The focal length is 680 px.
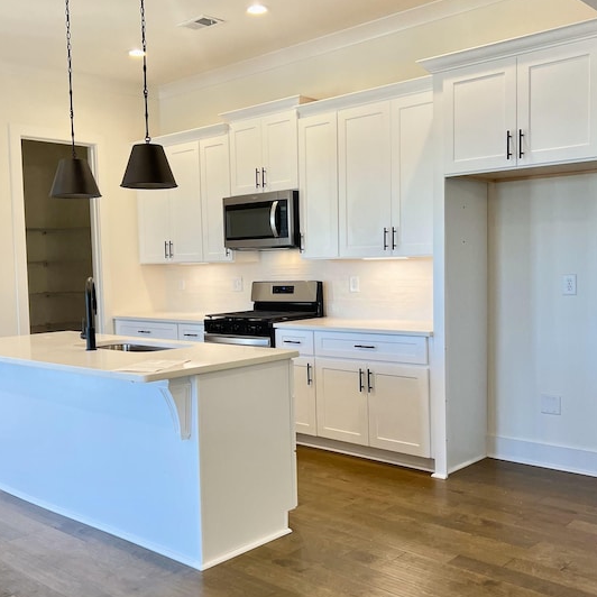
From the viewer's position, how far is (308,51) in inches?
203

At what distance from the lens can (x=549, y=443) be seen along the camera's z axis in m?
4.13

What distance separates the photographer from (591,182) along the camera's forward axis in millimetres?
3895

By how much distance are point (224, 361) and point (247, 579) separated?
0.87 metres

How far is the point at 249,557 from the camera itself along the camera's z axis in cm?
295

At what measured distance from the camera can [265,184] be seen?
5089mm

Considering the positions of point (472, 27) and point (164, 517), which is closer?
point (164, 517)

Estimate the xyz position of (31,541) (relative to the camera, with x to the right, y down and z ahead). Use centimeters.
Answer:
(-125, 114, 316)

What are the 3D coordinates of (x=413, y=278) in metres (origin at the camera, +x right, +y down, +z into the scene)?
(0.79, -0.13, 4.71)

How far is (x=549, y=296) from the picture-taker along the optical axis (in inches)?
162

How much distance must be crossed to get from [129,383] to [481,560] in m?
1.70

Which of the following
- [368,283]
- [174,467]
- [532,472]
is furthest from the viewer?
[368,283]

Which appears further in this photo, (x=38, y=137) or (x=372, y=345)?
(x=38, y=137)

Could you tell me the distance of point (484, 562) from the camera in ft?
9.30

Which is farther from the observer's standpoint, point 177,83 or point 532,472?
point 177,83

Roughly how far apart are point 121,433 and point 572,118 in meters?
2.66

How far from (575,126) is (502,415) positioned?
1.84 meters

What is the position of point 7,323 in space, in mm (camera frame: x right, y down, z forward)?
(-2286, 198, 5309)

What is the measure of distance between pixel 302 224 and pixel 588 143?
2.08 meters

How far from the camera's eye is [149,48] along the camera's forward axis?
5105mm

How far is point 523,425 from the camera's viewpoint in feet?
13.9

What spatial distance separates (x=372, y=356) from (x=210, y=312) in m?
2.23

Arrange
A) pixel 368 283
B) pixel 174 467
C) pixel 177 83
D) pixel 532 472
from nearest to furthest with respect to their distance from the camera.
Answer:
pixel 174 467 → pixel 532 472 → pixel 368 283 → pixel 177 83
